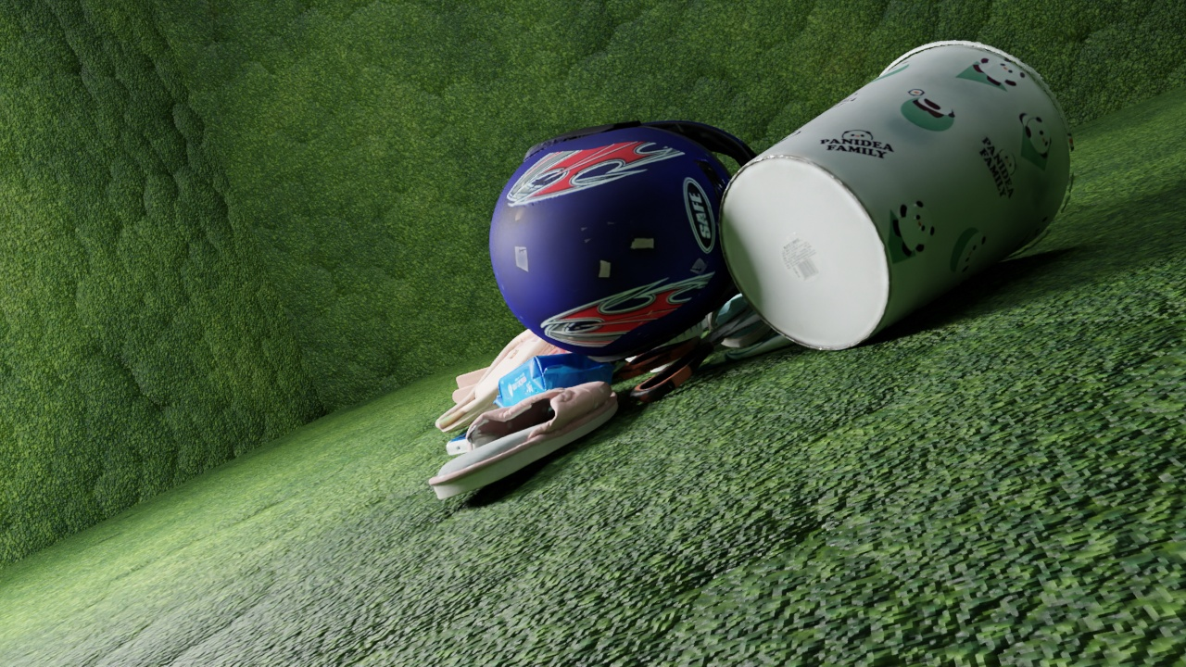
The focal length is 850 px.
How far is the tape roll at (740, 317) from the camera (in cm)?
99.2
